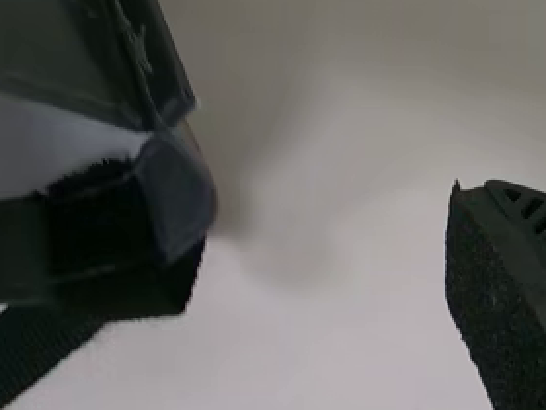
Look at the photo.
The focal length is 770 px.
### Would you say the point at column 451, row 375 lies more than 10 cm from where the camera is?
Yes.

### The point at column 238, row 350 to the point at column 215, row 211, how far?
Around 3.8 cm.

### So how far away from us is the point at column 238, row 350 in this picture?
Around 20.6 cm.

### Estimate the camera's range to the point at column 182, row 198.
Around 18.2 cm.

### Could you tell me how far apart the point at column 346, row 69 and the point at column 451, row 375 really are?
Around 8.1 cm.

